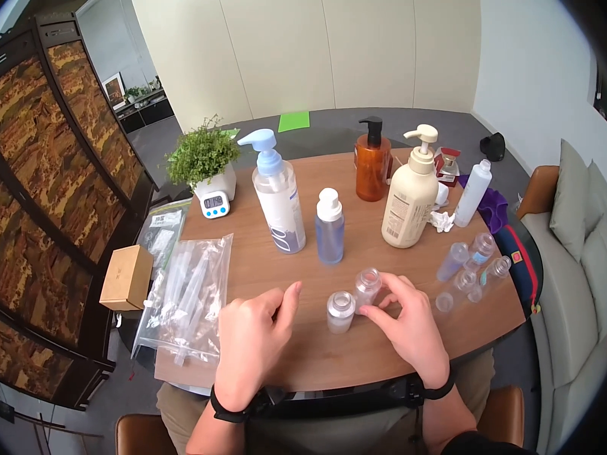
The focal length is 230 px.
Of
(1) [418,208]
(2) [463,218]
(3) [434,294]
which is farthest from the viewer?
(2) [463,218]

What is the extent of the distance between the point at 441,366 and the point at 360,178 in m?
0.401

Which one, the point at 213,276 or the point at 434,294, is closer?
the point at 434,294

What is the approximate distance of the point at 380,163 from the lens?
1.500 ft

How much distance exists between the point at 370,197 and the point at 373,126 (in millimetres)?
171

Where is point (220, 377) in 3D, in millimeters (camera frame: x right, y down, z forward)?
(-98, 187, 233)

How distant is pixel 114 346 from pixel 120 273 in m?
0.991

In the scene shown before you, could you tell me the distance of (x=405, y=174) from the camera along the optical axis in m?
0.316

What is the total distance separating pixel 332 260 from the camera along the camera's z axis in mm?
424

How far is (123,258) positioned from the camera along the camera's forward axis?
455 millimetres

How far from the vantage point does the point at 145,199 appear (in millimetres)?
1454

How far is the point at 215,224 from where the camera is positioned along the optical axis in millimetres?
526

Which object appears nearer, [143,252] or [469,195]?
[469,195]

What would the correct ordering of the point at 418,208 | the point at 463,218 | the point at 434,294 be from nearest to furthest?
the point at 418,208 < the point at 434,294 < the point at 463,218

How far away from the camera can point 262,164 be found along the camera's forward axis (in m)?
0.313

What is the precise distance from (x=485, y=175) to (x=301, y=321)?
446 mm

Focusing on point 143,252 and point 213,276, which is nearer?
point 213,276

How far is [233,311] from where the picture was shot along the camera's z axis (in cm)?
23.7

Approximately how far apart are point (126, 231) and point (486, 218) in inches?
70.31

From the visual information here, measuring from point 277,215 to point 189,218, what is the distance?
0.308 meters

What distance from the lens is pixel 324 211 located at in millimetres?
332

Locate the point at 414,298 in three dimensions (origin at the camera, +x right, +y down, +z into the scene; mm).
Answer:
(145, 90, 266)

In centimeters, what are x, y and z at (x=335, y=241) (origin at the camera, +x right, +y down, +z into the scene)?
(5.5, 2.4, 39.8)
